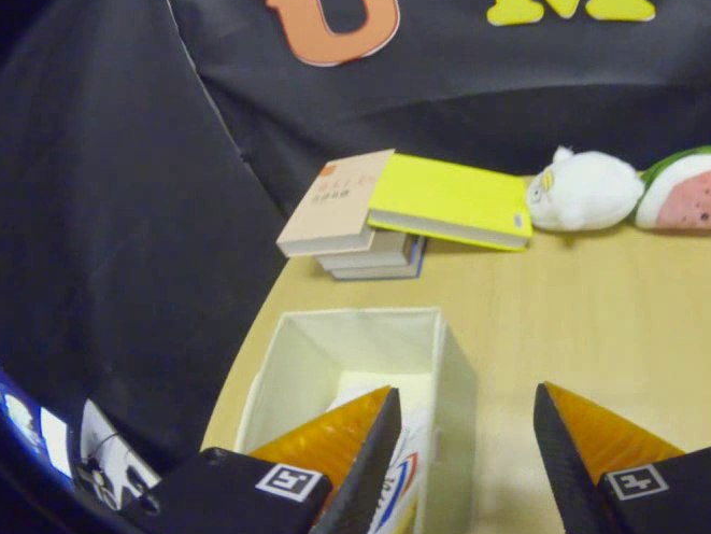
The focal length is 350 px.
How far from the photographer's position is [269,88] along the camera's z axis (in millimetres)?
786

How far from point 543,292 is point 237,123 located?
0.927 m

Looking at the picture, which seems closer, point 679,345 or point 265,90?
point 679,345

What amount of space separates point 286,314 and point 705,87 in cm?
89.7

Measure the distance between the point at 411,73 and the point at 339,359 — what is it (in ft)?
2.144

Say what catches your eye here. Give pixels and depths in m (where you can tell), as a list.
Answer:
- table (687,339): 0.270 m
- white plush toy (585,191): 0.412 m
- white shoe (402,479)
- open white storage box (359,343): 0.386 m

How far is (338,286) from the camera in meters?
0.632

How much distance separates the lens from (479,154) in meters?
0.718

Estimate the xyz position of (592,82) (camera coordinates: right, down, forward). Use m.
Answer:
(0.435, -0.433, 0.474)

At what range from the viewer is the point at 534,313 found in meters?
0.419

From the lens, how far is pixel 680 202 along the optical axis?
1.078 ft

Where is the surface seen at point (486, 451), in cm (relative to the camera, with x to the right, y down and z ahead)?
(12.4, 23.9, 31.4)

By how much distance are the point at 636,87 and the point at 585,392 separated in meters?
0.670

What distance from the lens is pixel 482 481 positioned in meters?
0.290

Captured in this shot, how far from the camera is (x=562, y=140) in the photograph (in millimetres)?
601

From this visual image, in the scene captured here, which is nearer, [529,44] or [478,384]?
[478,384]

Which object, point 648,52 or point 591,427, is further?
point 648,52

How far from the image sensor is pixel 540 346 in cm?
38.0
